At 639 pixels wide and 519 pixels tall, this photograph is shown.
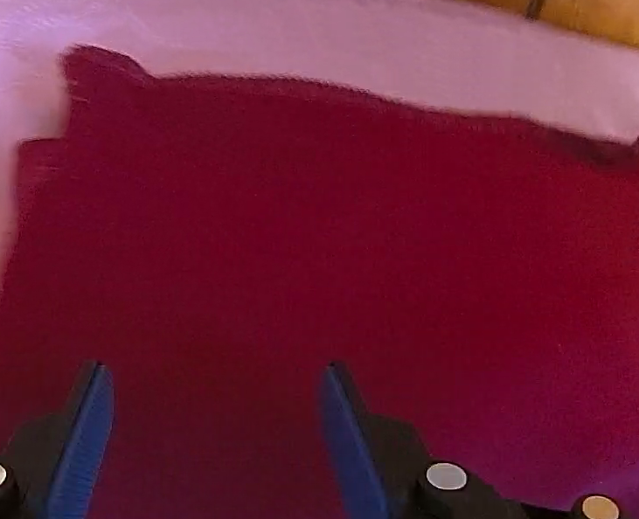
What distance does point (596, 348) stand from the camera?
0.691 ft

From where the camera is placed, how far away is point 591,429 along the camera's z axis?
0.601 ft

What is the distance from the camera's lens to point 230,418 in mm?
154

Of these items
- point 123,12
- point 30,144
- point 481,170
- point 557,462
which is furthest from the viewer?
point 123,12

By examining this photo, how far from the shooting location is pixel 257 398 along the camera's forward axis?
0.160 m

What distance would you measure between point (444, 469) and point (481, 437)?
0.320 ft

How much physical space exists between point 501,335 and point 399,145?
105 mm

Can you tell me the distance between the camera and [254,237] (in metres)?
0.202

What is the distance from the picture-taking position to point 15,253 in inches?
6.79

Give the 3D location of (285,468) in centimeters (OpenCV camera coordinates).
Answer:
(-0.8, 5.9, 14.7)

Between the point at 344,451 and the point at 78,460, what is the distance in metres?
0.049

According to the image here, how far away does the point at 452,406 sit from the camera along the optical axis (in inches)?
6.96

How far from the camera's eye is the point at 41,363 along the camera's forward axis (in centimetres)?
14.9

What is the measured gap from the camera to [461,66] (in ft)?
1.286

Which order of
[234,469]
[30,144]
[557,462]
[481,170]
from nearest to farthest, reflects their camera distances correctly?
1. [234,469]
2. [557,462]
3. [30,144]
4. [481,170]

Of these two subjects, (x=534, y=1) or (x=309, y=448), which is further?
(x=534, y=1)

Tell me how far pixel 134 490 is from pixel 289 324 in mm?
75

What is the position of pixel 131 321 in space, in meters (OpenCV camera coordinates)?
(-0.059, 0.020, 0.167)

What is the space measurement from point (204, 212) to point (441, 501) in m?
0.154

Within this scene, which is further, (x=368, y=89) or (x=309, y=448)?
(x=368, y=89)

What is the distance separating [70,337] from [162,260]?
0.044 metres

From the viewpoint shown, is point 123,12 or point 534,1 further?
point 534,1

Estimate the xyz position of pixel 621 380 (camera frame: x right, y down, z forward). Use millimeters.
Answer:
(130, 50, 203)
